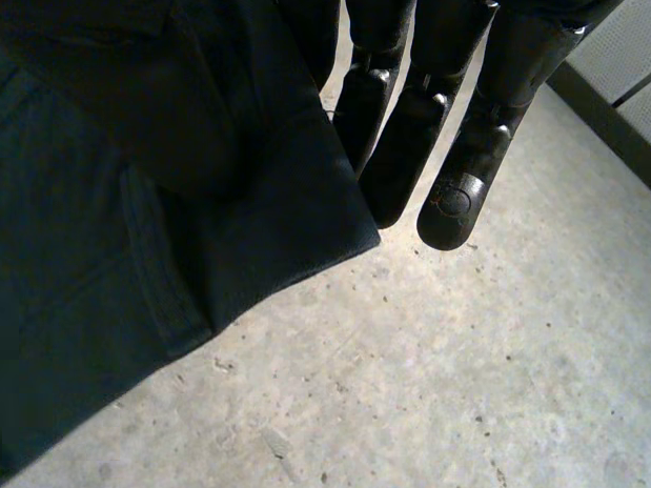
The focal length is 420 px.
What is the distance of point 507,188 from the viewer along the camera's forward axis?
0.921 m

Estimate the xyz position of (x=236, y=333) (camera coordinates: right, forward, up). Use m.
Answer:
(-0.122, 0.565, -0.123)

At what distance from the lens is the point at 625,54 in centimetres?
106.2

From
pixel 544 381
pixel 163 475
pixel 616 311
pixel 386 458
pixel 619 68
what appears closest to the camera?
pixel 163 475

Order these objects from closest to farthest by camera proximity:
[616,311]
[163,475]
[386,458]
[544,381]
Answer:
[163,475] < [386,458] < [544,381] < [616,311]

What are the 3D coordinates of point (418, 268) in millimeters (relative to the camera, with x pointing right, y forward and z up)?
(162, 731, -43)

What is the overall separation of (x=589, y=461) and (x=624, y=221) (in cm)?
62.5

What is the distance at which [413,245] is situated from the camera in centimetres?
75.2

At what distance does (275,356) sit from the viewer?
0.571m

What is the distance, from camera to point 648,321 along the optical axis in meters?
0.889

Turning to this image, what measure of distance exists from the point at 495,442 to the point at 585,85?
1017 millimetres

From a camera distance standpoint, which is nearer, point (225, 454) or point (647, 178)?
point (225, 454)

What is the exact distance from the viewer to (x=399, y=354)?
0.640 m

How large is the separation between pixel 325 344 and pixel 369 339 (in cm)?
7.3

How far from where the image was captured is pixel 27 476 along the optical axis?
0.423 meters

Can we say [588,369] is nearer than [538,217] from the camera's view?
Yes

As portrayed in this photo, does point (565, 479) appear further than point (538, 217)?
No

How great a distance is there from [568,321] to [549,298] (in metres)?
0.054

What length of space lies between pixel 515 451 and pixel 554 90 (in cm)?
103.4

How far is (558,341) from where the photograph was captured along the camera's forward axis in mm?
772

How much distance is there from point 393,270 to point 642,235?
0.742m

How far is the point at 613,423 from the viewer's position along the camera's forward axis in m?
0.729

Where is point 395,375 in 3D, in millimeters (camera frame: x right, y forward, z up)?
(105, 622, -197)
